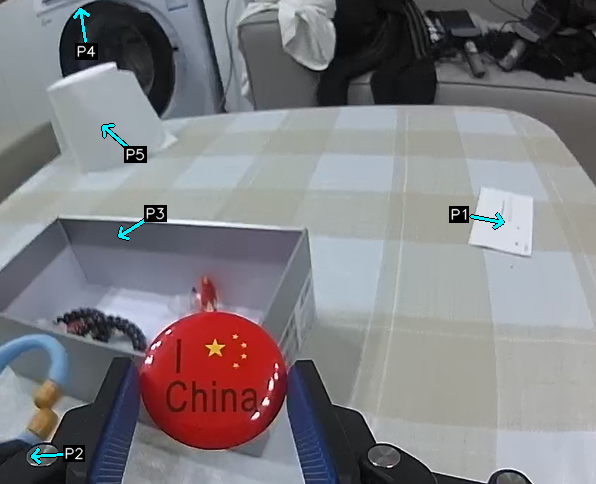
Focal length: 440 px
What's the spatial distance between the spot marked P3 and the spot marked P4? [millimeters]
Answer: 1248 millimeters
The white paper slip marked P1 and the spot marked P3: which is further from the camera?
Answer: the white paper slip marked P1
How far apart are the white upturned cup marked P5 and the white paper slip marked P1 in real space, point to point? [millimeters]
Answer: 440 millimeters
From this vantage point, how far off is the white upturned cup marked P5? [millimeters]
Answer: 477 millimeters
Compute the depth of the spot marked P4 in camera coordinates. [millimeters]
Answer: 1119 millimeters
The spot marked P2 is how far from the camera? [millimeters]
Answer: 65 millimeters
